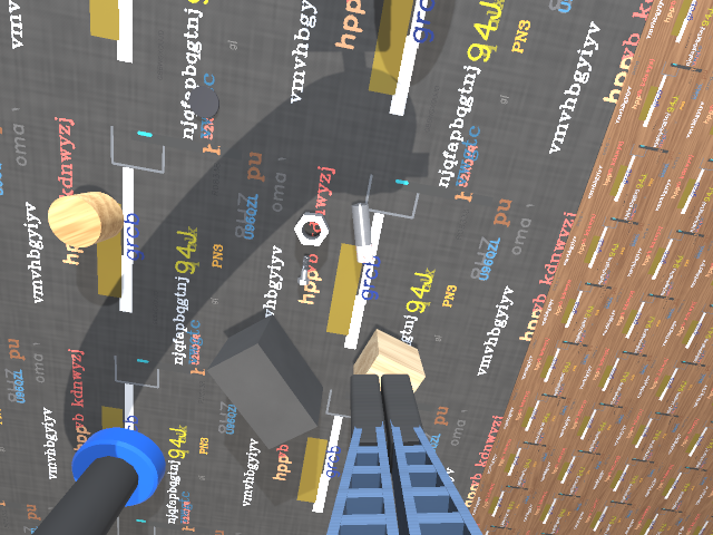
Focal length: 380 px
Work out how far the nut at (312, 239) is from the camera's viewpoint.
approx. 32.7 cm
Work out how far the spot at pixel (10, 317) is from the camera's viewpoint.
approx. 36.2 cm
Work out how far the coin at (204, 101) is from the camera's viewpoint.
approx. 30.2 cm
